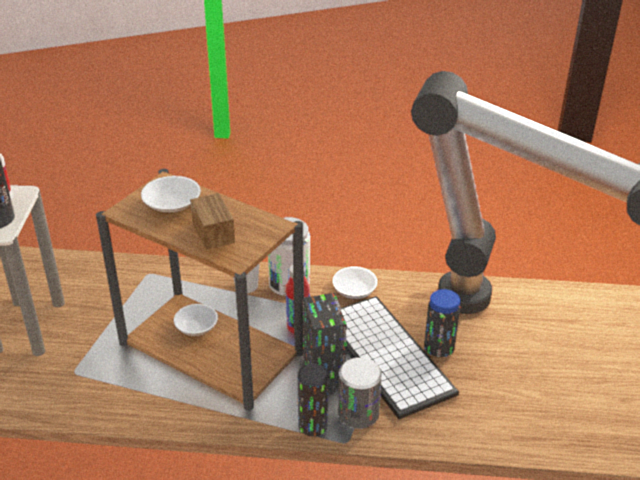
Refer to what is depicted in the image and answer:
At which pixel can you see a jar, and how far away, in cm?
(442, 323), 166.1 cm

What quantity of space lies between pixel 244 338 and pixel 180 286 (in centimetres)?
37.6

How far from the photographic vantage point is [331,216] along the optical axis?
351.3cm

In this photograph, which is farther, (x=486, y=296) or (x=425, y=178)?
(x=425, y=178)

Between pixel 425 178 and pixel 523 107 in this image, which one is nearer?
pixel 425 178

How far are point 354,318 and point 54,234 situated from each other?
6.445 ft

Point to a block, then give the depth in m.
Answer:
(212, 221), 1.461 m

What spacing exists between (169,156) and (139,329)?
218.6cm

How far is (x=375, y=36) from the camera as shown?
484.7 cm

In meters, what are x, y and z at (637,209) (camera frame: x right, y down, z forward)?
(0.525, -0.050, 1.471)

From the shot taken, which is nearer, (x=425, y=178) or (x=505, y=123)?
(x=505, y=123)

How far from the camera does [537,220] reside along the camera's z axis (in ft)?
11.48

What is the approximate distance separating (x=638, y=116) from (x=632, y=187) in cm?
289.7

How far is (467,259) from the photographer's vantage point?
174.4cm

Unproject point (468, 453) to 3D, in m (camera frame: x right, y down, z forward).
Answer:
(0.256, 0.369, 1.537)

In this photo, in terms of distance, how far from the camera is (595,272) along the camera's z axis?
324.3 cm

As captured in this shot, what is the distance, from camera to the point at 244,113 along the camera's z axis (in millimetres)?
4164

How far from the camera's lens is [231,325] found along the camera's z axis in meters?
1.77

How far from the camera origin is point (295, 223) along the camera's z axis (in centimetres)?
154.1
